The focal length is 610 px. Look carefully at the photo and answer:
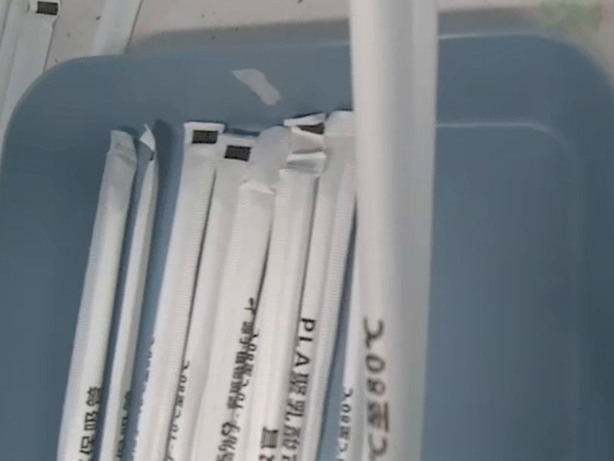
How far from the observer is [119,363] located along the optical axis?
0.223 meters

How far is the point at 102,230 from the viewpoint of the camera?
228 mm

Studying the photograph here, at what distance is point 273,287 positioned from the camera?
0.667 feet

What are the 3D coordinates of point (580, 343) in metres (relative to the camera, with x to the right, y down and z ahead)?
(0.082, 0.031, 0.173)

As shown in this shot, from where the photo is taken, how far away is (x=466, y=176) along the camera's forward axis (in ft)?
0.633

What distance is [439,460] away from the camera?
0.183 m

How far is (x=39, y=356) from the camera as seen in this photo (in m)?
0.221

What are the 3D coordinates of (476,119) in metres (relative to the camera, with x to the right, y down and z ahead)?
(0.056, -0.033, 0.193)

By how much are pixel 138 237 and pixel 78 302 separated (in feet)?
0.106

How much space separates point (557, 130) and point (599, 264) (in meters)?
0.041

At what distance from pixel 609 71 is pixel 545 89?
0.080ft

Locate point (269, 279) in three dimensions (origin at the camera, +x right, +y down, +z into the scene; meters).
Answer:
(-0.011, 0.015, 0.204)

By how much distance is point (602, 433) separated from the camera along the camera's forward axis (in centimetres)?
16.7

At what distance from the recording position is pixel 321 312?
0.199 meters

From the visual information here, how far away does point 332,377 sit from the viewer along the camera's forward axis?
198 mm

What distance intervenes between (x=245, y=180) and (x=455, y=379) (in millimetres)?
93

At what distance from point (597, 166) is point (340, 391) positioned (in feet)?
0.339

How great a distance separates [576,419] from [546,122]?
8.5 cm
